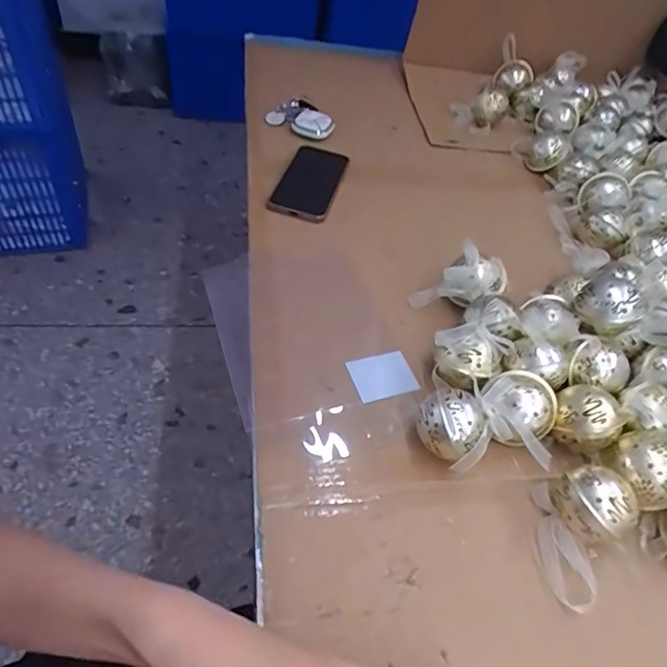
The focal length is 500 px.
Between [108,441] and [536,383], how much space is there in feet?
3.60

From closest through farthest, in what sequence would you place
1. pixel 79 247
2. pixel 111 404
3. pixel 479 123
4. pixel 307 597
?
pixel 307 597 → pixel 479 123 → pixel 111 404 → pixel 79 247

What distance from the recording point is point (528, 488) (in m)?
0.40

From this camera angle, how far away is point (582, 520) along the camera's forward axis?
14.10 inches

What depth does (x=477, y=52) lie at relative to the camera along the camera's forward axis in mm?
940

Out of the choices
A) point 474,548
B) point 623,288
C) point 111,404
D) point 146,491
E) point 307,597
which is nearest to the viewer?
point 307,597

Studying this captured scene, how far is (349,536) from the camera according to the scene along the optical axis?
14.10 inches

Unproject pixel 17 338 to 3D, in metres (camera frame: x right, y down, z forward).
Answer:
(-0.869, 0.015, 1.387)

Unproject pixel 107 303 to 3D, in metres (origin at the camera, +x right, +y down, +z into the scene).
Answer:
(-0.691, -0.092, 1.540)

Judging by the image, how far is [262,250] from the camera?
1.771 feet

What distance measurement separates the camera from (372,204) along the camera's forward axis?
653 millimetres

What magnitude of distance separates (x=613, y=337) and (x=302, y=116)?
0.51 metres

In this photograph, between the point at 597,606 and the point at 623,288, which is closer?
the point at 597,606

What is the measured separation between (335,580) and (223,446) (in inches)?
38.20

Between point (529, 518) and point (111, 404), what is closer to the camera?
point (529, 518)

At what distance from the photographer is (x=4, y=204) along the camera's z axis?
1.45m

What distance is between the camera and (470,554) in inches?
14.40

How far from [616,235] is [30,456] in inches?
50.10

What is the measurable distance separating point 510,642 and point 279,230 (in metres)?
0.44

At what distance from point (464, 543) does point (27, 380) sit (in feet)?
4.21

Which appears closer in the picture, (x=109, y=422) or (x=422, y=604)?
(x=422, y=604)

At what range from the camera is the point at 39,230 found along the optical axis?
5.063 ft

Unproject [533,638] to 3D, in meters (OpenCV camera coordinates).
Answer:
(0.133, 0.203, 0.336)
